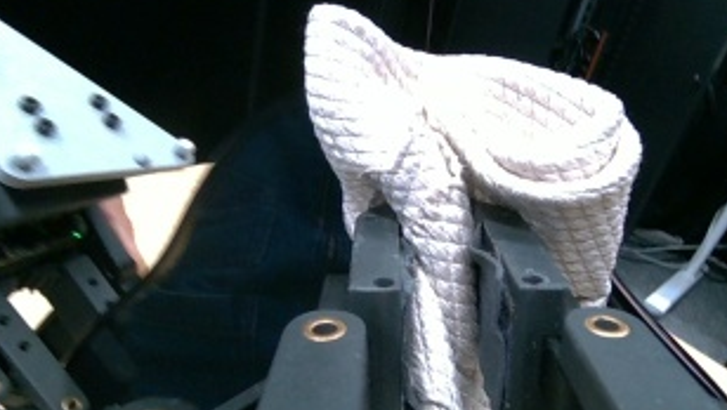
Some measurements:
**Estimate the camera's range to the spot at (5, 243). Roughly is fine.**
16 centimetres.

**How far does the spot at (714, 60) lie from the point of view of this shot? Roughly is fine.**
139 centimetres.

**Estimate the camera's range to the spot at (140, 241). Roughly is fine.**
44 centimetres.

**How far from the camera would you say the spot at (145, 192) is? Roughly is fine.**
50 centimetres.

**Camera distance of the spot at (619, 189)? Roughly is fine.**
9 centimetres.

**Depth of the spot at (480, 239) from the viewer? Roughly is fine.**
9 centimetres.

